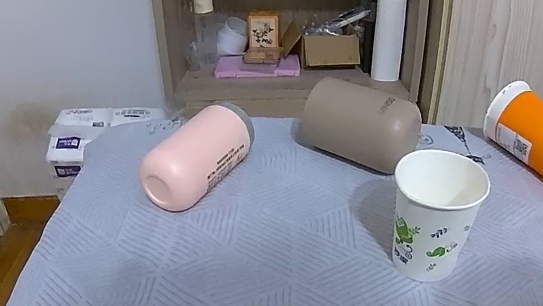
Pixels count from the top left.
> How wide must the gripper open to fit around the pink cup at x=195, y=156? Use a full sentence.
The span of the pink cup at x=195, y=156 from edge to edge is 6.0 centimeters.
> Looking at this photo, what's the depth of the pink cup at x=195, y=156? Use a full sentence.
The distance between the lens and the pink cup at x=195, y=156 is 35.0 centimeters.
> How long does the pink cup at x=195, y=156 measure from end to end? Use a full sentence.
At full length, the pink cup at x=195, y=156 measures close to 12.1 centimeters.
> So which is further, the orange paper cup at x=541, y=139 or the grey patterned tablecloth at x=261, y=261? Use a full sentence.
Between the orange paper cup at x=541, y=139 and the grey patterned tablecloth at x=261, y=261, the one lying at greater depth is the orange paper cup.
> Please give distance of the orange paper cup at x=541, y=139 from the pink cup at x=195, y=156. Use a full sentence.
The orange paper cup at x=541, y=139 and the pink cup at x=195, y=156 sit about 35.6 centimeters from each other.
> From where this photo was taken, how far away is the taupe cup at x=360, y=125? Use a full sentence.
The estimated depth of the taupe cup at x=360, y=125 from the camera is 37.9 centimeters.
